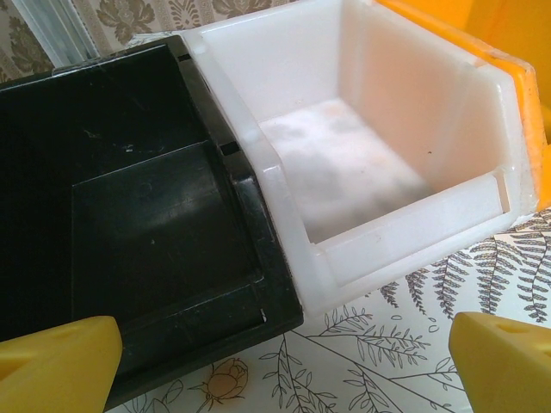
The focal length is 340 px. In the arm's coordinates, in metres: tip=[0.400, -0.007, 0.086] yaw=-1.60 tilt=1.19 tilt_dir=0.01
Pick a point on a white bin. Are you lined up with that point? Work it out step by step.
White bin: at (380, 135)
Where the gripper would land if lowered straight down: (300, 393)
Error right in the image: about 0.066 m
Error up in the image: about 0.166 m
Image right, in the arm's axes = (cos(yaw), sin(yaw)) = (cos(-1.60), sin(-1.60)) = (-0.029, -1.000)
Image up, in the arm's axes = (-sin(yaw), cos(yaw)) = (1.000, -0.029)
Move = error right * image right + error up * image up = 0.066 * (-0.029, -1.000) + 0.166 * (1.000, -0.029) = (0.164, -0.071) m
Target = tip + move = (0.400, -0.007) + (0.164, -0.071) = (0.564, -0.078) m
Length of the move = sqrt(0.164^2 + (-0.071)^2) = 0.179 m
Lined up (within 0.02 m)? 0.179 >= 0.02, so no
